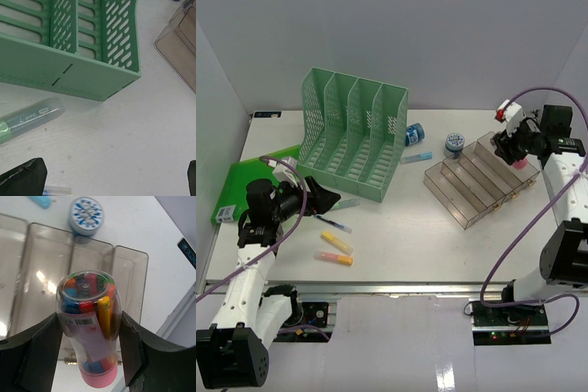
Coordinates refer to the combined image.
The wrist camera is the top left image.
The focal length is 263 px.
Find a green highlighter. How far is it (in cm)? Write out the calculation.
Pixel: (10, 127)
Edges: (6, 114), (16, 137)
Size in pixels = sqrt((16 - 6)^2 + (137 - 114)^2) = 25 px
Actual size: about 2.7 cm
Depth = focal length * actual size / size in pixels = 263 * 2.7 / 25 = 28.4 cm
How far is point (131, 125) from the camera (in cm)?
39.7
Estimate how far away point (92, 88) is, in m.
0.331
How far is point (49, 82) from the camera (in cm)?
30.8
